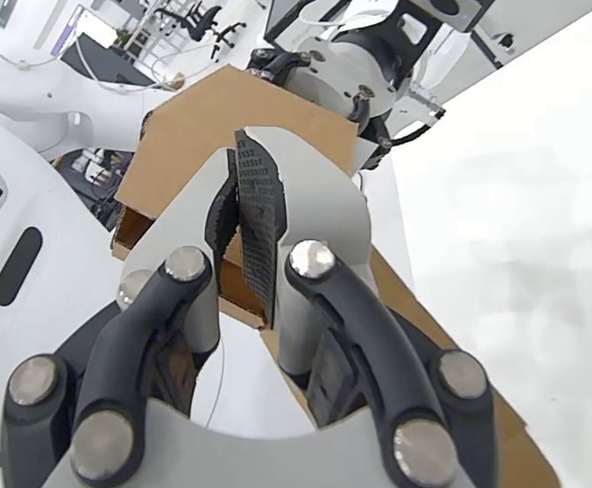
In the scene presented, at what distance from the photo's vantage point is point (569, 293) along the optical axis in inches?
19.18

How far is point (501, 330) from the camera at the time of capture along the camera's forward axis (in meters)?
0.530

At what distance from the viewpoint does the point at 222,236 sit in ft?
0.332

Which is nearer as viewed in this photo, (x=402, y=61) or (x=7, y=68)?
(x=402, y=61)

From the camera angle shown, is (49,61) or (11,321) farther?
(49,61)

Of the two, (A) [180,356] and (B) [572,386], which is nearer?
(A) [180,356]

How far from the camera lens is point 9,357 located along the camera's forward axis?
13.10 inches

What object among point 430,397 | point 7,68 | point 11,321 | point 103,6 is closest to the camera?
point 430,397

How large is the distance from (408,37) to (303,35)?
0.772 m

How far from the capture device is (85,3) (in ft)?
17.667

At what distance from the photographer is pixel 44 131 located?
49.9 cm

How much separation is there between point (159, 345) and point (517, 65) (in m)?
0.762

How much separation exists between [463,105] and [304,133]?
24.91 inches

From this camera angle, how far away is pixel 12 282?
1.120ft

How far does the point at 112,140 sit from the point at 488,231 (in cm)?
51.9

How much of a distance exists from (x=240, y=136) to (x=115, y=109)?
480 millimetres

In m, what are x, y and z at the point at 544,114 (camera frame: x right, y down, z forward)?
(0.356, -0.183, 0.591)

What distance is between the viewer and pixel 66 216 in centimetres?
39.9

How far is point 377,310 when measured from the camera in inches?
3.07

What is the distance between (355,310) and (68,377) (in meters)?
0.048

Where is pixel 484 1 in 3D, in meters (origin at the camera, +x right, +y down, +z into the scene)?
(0.089, -0.112, 0.183)

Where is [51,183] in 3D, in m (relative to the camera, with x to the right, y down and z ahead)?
(-0.233, -0.056, 0.393)

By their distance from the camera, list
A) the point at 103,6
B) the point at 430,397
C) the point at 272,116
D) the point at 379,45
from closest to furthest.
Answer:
the point at 430,397 → the point at 272,116 → the point at 379,45 → the point at 103,6
